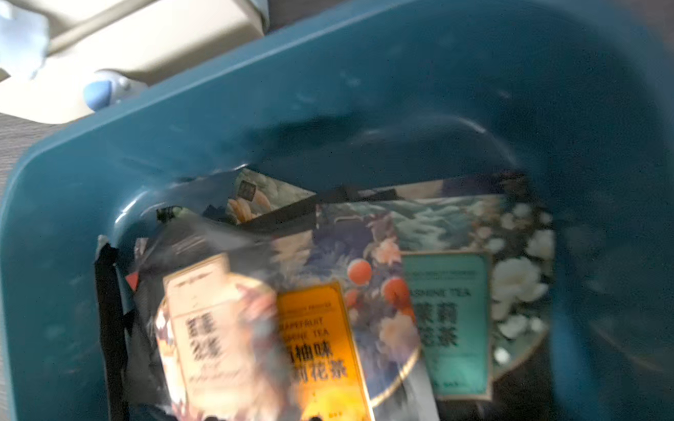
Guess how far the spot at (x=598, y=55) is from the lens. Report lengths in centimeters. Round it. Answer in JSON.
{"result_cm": 9}
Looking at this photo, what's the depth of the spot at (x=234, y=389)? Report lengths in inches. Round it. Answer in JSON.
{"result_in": 4}
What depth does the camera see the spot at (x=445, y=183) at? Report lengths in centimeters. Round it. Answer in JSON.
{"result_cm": 14}
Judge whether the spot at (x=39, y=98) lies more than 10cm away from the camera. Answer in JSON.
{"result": true}
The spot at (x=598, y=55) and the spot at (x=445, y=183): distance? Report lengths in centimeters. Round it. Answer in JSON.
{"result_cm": 6}
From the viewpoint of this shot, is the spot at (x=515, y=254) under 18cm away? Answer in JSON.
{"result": true}
